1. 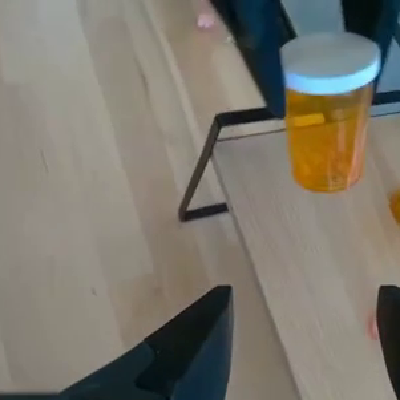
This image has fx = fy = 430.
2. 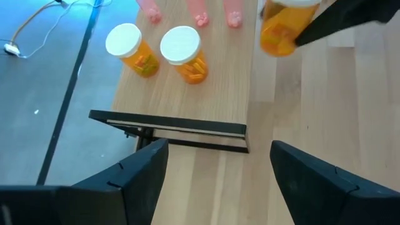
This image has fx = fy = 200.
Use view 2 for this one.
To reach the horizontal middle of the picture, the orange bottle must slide left.
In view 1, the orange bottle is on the right.
